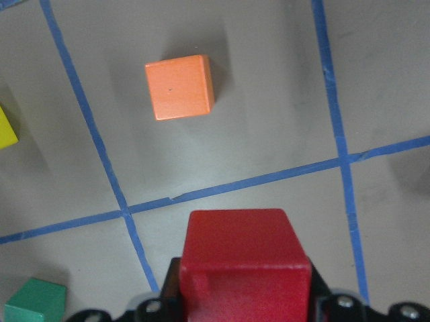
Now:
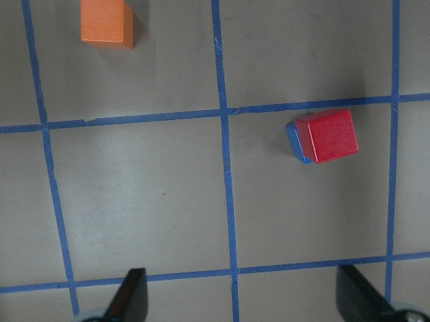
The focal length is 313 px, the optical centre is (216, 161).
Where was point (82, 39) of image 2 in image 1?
[157, 116]
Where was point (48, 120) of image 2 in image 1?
[128, 204]
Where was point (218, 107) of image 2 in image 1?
[335, 156]
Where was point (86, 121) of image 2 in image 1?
[171, 199]
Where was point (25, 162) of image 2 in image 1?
[112, 251]
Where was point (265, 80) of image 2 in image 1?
[400, 110]
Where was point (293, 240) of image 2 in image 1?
out of view
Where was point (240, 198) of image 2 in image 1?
[373, 258]
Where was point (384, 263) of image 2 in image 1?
out of view
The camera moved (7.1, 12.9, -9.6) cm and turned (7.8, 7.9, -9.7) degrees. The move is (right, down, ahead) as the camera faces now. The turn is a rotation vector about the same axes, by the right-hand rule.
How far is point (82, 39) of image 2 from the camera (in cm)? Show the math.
In image 1: (157, 116)
Lens distortion: small
Without the rotation = (157, 116) rotated by (-7.8, -7.9, 9.7) degrees = (117, 145)
Disparity in y = 145 - 39 = 106 px
Pixels from centre = 145 - 161 = -16 px
Depth = (focal length · move down - pixels from centre · move ahead) / disparity = (313 · 12.9 - (-16) · (-9.6)) / 106 = (4037.7 - 153.6) / 106 = 3884.1 / 106 = 36.6 cm
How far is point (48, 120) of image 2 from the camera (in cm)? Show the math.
In image 1: (128, 204)
Lens distortion: small
Without the rotation = (128, 204) rotated by (-7.8, -7.9, 9.7) degrees = (66, 231)
Disparity in y = 231 - 120 = 111 px
Pixels from centre = 231 - 161 = 70 px
Depth = (focal length · move down - pixels from centre · move ahead) / disparity = (313 · 12.9 - 70 · (-9.6)) / 111 = (4037.7 - (-672)) / 111 = 4709.7 / 111 = 42.4 cm
